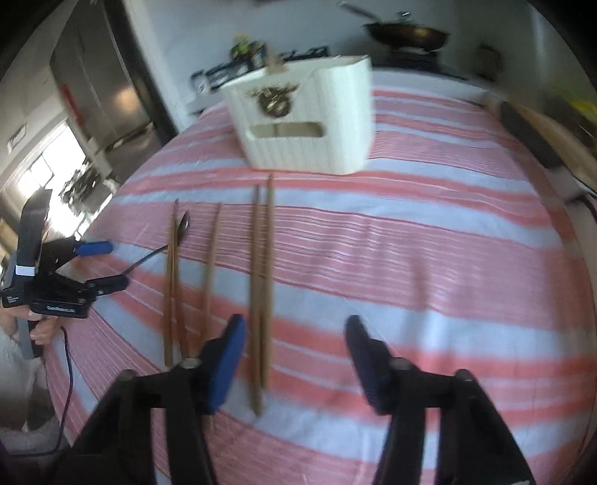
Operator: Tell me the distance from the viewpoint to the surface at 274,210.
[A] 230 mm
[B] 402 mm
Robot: [A] 230 mm
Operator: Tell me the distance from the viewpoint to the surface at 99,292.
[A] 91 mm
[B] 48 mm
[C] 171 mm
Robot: [C] 171 mm
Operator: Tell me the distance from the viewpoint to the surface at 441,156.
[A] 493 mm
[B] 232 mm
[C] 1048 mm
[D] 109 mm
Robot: [B] 232 mm
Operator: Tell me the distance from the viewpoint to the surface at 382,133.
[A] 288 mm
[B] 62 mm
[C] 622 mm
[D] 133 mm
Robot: [A] 288 mm
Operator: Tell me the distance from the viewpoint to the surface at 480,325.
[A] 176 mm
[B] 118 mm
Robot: [B] 118 mm
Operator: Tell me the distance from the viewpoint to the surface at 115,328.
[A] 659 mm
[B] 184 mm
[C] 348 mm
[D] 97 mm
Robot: [B] 184 mm
